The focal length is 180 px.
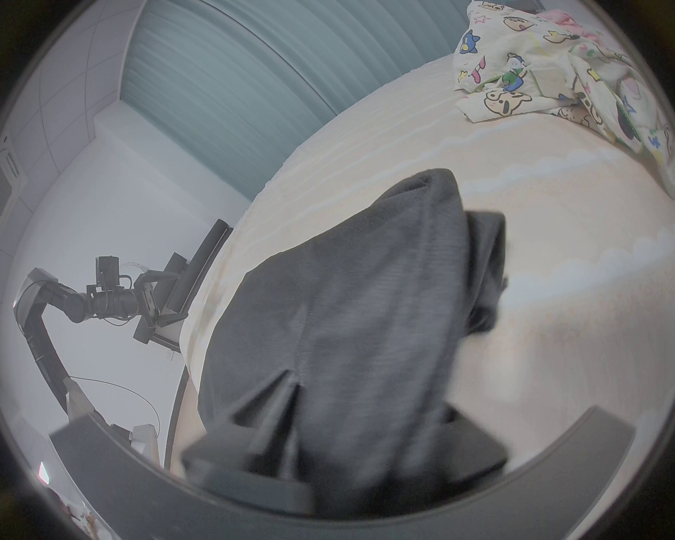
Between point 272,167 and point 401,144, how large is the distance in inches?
77.27

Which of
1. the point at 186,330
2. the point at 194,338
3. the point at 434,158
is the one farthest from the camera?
the point at 186,330

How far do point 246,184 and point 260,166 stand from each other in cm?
38.5

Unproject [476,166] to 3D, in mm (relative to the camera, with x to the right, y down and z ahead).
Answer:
(106, -79, 105)

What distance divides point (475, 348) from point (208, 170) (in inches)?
107.80

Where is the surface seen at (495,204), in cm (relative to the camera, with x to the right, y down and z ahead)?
(9.6, -4.0, 8.4)

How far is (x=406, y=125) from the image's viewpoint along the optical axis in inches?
8.56

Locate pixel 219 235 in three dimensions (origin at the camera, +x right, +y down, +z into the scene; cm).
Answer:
(-140.0, -42.0, 193.1)

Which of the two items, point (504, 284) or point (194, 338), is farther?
point (194, 338)

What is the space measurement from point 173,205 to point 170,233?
37.1cm

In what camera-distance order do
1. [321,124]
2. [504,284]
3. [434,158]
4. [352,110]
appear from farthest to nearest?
[321,124]
[352,110]
[434,158]
[504,284]

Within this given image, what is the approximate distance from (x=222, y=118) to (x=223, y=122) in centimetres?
4.3

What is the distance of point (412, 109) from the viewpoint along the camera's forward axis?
0.244 meters

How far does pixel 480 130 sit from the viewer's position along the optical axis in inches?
4.59

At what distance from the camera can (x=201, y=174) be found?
1753mm

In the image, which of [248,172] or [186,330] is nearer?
[186,330]

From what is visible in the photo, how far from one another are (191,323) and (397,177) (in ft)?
2.114

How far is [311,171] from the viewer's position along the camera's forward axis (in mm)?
393

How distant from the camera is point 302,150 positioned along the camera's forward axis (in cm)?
81.9

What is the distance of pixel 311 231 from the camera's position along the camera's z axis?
8.65 inches

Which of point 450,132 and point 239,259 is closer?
point 450,132

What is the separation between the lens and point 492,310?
64mm

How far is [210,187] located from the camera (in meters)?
1.845
